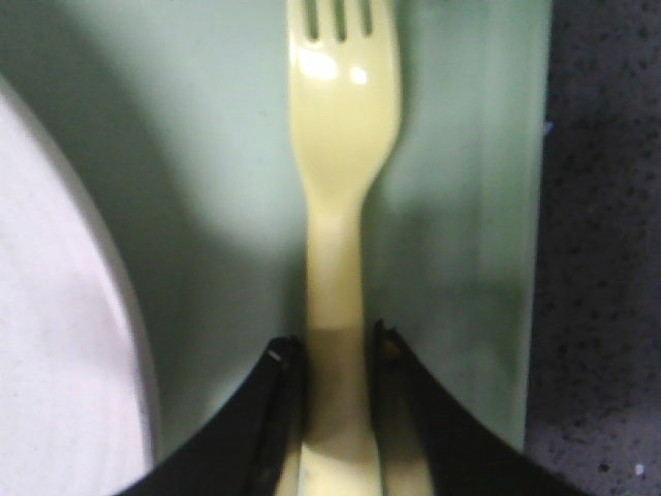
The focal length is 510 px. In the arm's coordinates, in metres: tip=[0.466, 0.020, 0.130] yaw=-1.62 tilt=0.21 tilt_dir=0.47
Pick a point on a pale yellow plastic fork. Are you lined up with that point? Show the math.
Pale yellow plastic fork: pixel (341, 135)
Going straight down, the gripper lands at: (340, 375)
Error right in the image ~ 0.002 m
Error up in the image ~ 0.054 m
Image right, in the arm's axes = (cos(yaw), sin(yaw)) = (cos(-1.62), sin(-1.62)) = (-0.049, -0.999)
Image up, in the arm's axes = (-sin(yaw), cos(yaw)) = (0.999, -0.049)
Move = error right * image right + error up * image up = 0.002 * (-0.049, -0.999) + 0.054 * (0.999, -0.049) = (0.054, -0.005) m
New position = tip + move = (0.466, 0.020) + (0.054, -0.005) = (0.520, 0.015) m
Distance to move = sqrt(0.054**2 + (-0.005)**2) = 0.054 m
Lined up (within 0.02 m)? 0.054 >= 0.02, so no
